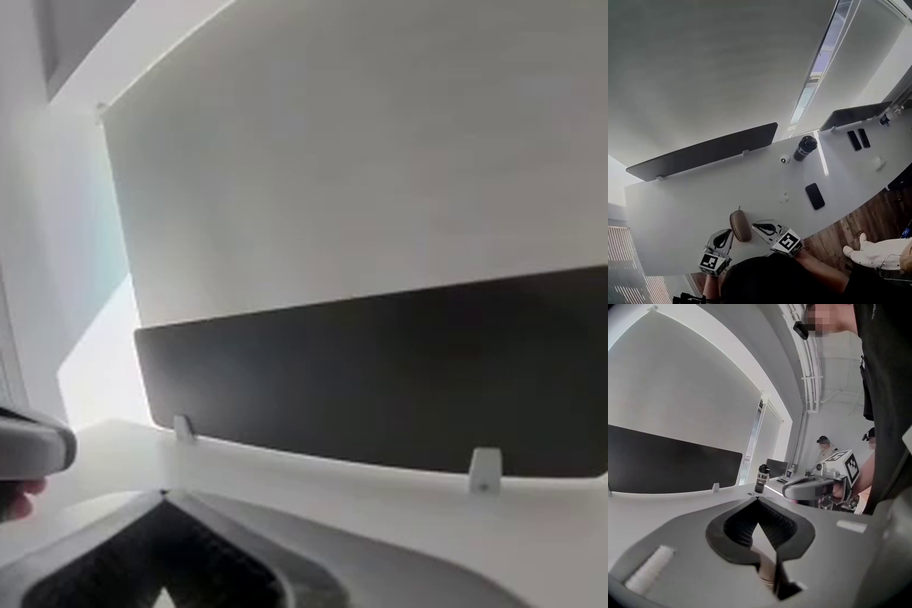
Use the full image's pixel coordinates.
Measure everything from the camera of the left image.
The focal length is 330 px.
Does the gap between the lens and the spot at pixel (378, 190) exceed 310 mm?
Yes
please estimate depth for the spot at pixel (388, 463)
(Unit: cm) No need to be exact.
I'd estimate 47 cm.
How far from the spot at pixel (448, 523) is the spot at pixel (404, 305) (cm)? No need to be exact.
~26 cm
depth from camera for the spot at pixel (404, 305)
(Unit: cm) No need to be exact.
The camera is 43 cm from the spot at pixel (404, 305).
